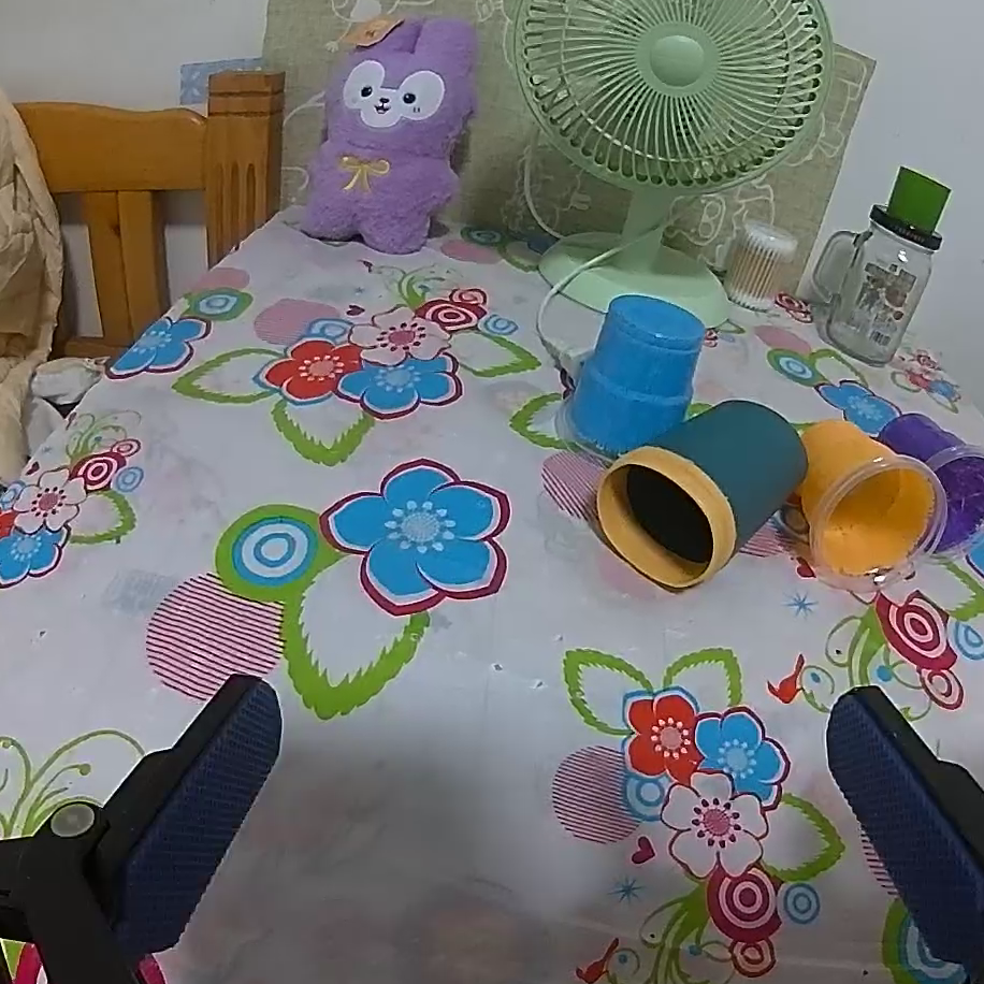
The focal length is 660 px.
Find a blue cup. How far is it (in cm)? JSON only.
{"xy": [634, 384], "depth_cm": 33.4}
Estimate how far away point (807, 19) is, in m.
0.332
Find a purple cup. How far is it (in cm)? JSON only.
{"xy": [968, 471], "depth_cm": 34.7}
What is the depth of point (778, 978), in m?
0.167
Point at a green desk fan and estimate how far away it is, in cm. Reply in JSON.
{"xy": [669, 44], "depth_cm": 34.2}
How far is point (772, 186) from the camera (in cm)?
60.4
